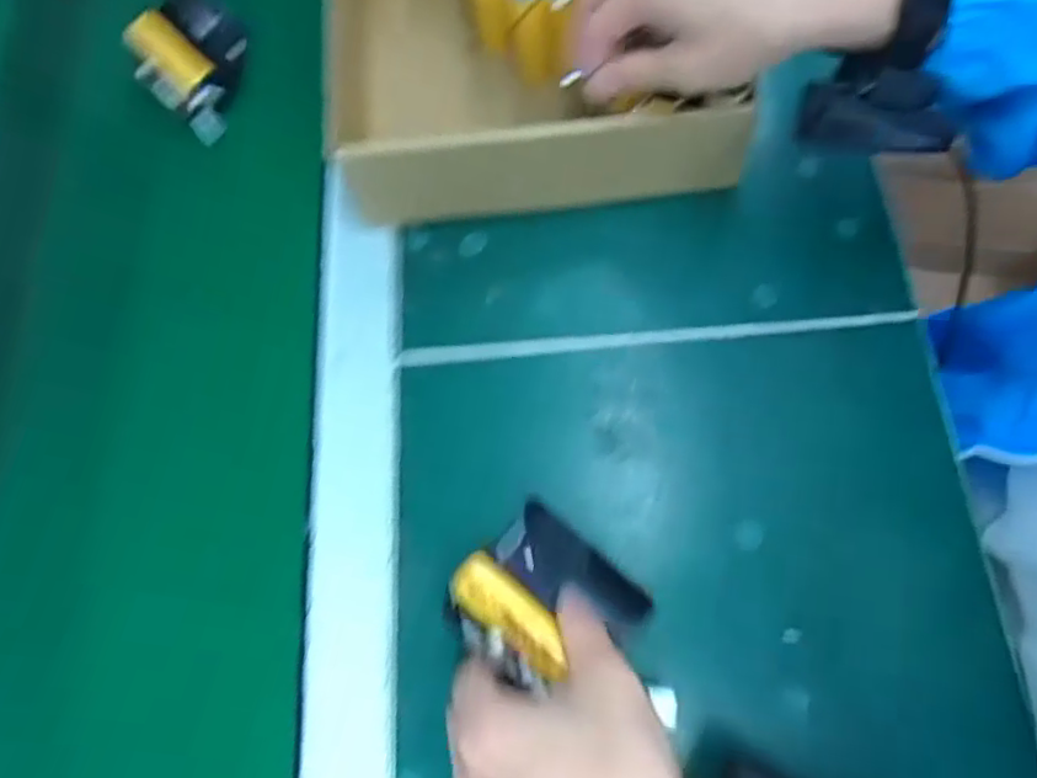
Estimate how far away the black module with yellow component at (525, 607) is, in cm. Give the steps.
Edges: (523, 507), (640, 626)
Actual span ≈ 7.8 cm
Span in the image = √((640 − 523)² + (626 − 507)²) = 167 px
Focal length ≈ 750 px
Depth = focal length × actual span / span in the image = 750 × 7.8 / 167 = 35.0 cm
